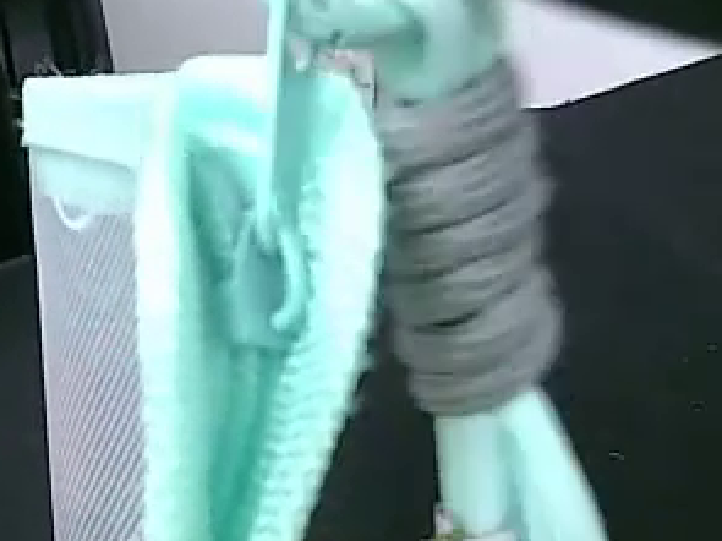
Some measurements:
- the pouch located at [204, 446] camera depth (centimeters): 9
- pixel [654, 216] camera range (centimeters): 44
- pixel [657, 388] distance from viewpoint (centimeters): 37
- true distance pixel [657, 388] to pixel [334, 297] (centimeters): 29
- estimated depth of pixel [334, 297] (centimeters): 10
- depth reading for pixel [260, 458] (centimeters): 9
